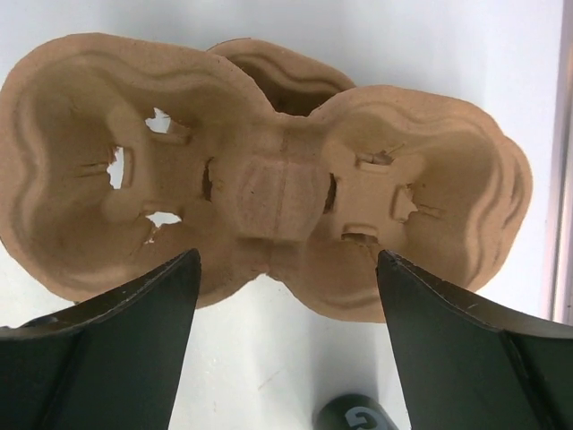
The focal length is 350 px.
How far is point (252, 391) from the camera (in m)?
0.282
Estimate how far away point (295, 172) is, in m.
0.143
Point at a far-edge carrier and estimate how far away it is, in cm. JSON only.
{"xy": [269, 179], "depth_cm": 14.2}
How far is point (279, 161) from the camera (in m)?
0.141
